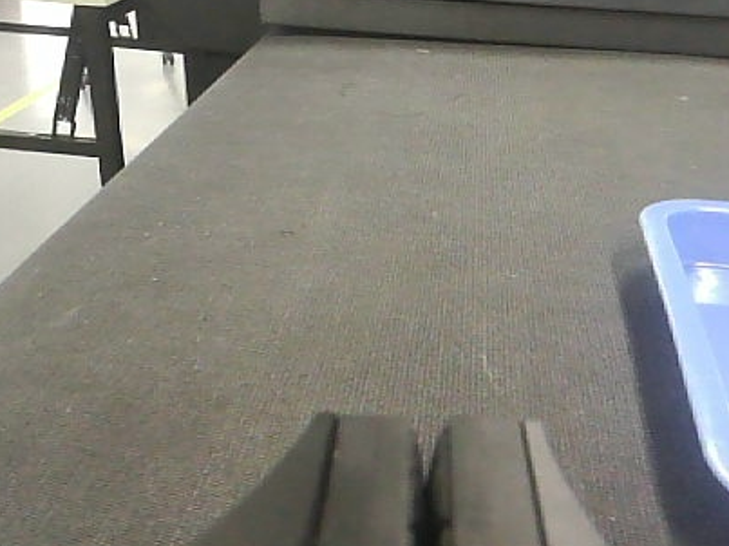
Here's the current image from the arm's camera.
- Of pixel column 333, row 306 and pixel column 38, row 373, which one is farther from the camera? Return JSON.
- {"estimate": "pixel column 333, row 306"}
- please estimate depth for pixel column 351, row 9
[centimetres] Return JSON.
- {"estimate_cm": 96}
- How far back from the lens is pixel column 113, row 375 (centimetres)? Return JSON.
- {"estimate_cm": 38}
